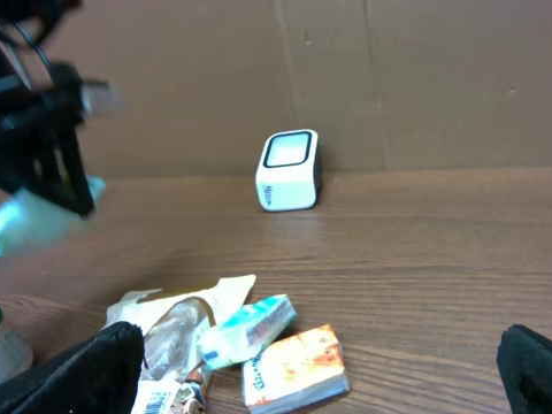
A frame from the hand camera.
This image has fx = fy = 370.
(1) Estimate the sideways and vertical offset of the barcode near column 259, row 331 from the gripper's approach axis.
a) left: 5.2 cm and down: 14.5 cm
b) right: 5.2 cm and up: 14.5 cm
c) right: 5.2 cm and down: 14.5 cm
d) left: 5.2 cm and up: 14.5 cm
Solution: a) left: 5.2 cm and down: 14.5 cm
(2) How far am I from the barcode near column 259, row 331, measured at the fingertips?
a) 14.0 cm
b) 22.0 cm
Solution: b) 22.0 cm
